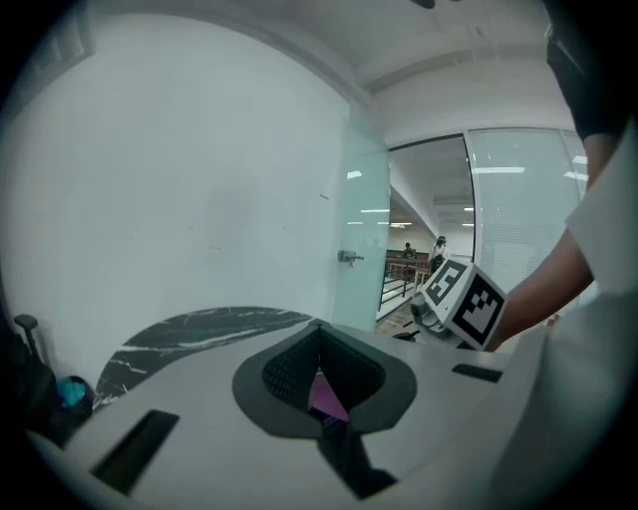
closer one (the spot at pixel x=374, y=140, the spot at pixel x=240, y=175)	the spot at pixel x=240, y=175
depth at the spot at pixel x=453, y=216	332 centimeters
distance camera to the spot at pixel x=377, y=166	142 centimeters
